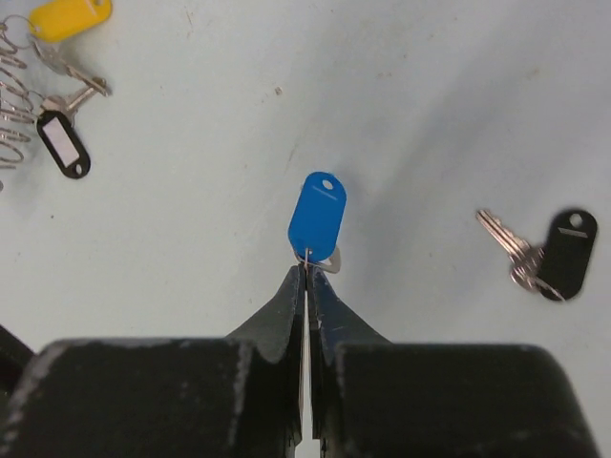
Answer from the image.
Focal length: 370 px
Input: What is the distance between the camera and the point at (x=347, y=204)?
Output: about 0.21 m
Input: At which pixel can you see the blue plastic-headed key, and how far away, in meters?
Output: (x=317, y=218), 0.16 m
